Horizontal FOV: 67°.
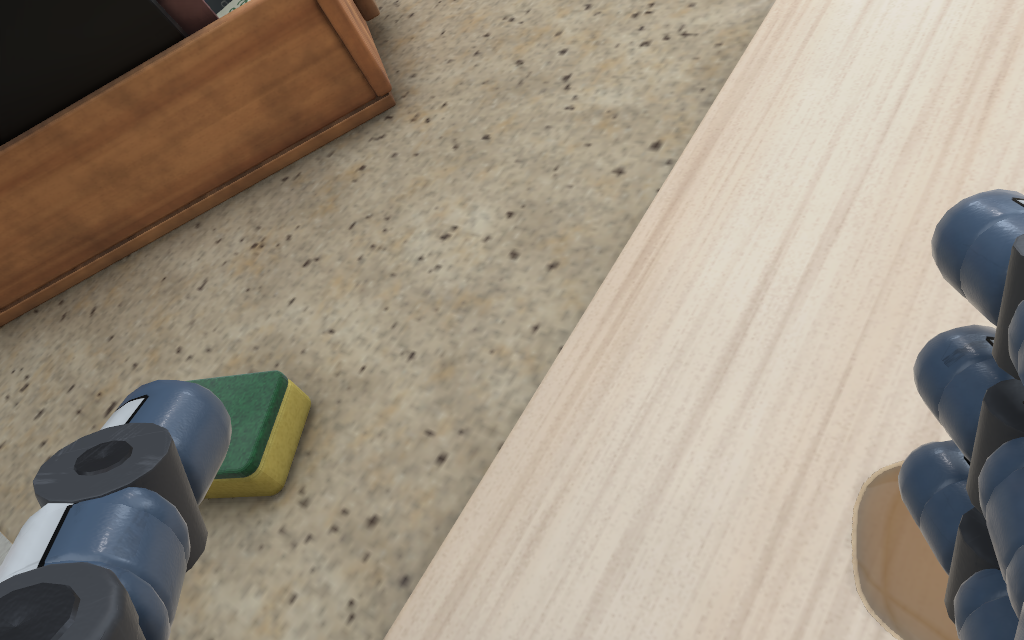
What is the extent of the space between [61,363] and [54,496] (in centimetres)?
56.3

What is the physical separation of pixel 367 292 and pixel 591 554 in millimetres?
260

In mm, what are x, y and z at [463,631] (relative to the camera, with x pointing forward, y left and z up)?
(309, 19, -124)

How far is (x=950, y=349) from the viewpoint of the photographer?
123 millimetres

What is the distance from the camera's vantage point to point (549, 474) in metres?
0.337

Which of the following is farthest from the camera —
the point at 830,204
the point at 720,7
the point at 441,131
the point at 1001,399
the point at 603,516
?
the point at 441,131

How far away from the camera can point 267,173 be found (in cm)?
64.0

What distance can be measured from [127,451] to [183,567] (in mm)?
20

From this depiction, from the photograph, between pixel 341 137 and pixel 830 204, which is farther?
pixel 341 137

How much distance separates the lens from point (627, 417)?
33.9 cm

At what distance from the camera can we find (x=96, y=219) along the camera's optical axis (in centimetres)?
62.6

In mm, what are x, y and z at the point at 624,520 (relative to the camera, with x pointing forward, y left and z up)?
(311, -45, -81)

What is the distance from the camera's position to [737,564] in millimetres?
284

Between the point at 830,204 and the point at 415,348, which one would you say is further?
the point at 415,348

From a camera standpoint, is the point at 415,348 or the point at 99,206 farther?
the point at 99,206

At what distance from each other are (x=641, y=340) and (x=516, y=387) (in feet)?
0.267

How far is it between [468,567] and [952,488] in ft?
0.757

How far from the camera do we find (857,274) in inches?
13.29

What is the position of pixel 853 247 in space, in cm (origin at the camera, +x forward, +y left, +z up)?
(34.7, -15.3, 3.3)

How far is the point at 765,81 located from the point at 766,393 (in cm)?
20.4

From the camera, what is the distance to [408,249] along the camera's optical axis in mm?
516

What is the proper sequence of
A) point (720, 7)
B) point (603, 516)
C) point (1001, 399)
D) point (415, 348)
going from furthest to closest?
point (720, 7) > point (415, 348) > point (603, 516) > point (1001, 399)

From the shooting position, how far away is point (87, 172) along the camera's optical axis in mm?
598
